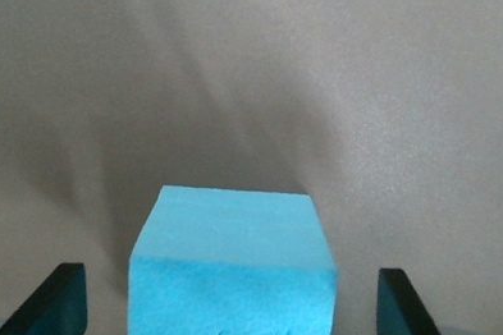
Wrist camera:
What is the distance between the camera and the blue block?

12.9 cm

